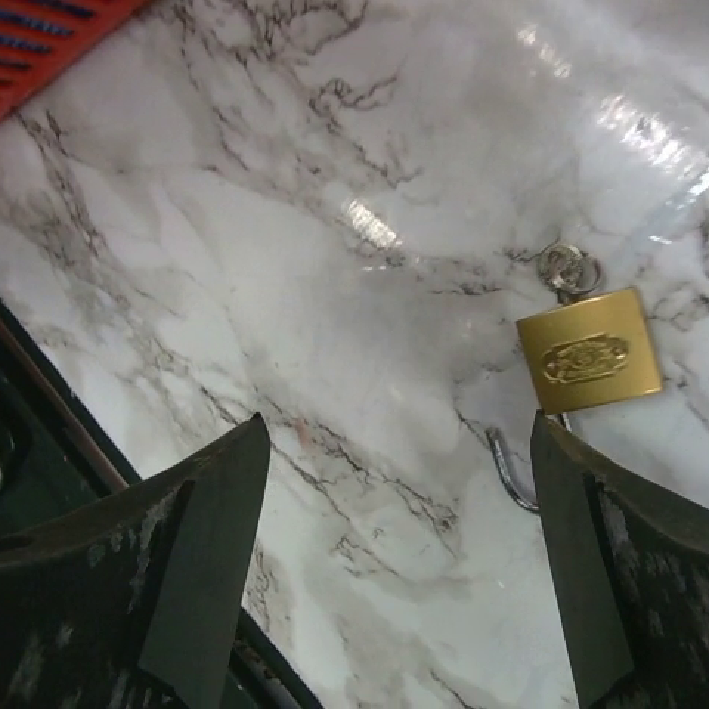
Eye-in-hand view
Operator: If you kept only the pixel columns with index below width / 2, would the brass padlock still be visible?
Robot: no
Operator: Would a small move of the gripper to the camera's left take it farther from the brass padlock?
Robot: yes
